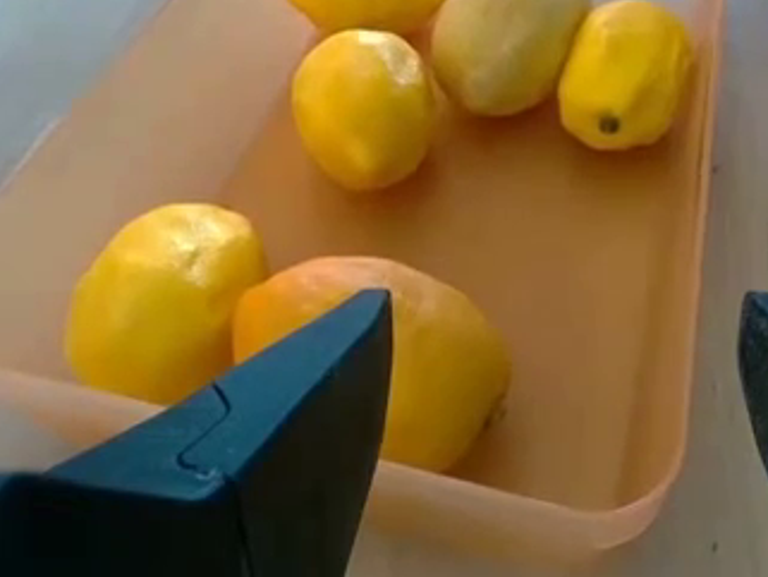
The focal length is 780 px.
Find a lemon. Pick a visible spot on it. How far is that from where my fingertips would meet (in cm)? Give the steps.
Where the fingertips would meet: at (571, 327), depth ≈ 11.0 cm
Lemon: at (175, 266), depth ≈ 20.6 cm
Forward = object depth − fingertip depth = 20.6 − 11.0 = 9.6 cm
Right of the fingertips ≈ -9.6 cm
Down from the fingertips ≈ 0.1 cm
Total distance = √(forward² + right² + down²) = √(9.6² + (-9.6)² + 0.1²) = 13.6 cm
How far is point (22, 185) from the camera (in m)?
0.22
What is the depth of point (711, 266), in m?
0.26
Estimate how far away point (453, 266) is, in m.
0.27
